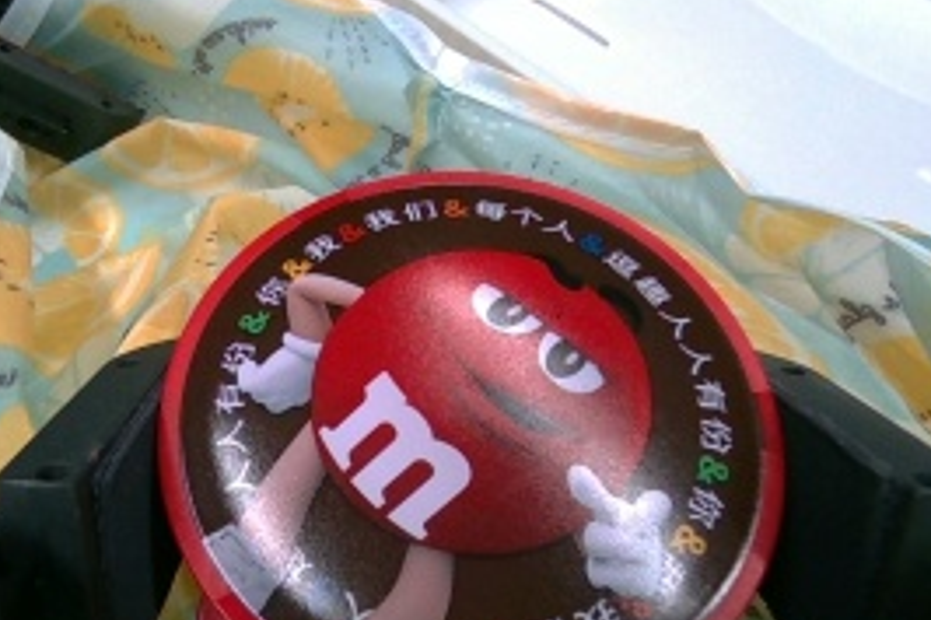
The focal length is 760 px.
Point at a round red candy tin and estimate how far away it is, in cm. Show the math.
Position in the image: (467, 453)
Opposite edges: (166, 462), (778, 462)
Size in the image = 778 − 166 = 612 px
Real size ≈ 6.6 cm
Distance from the camera = focal length × real size / size in the image = 760 × 6.6 / 612 = 8.2 cm
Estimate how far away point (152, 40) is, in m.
0.190
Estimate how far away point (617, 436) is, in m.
0.084
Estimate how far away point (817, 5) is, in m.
0.267
